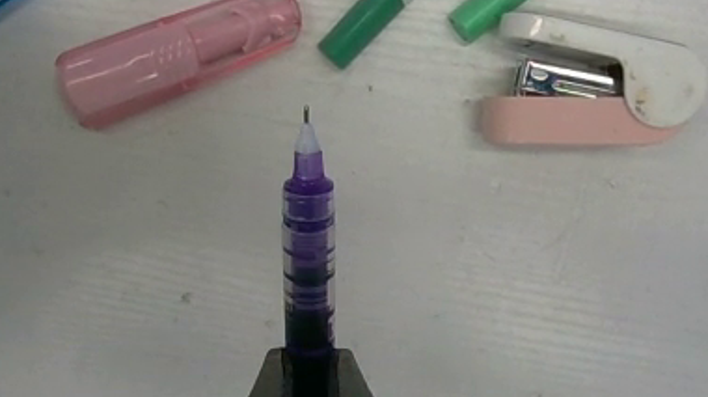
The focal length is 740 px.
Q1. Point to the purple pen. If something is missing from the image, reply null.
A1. (x=304, y=237)

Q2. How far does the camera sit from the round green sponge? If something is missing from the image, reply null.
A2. null

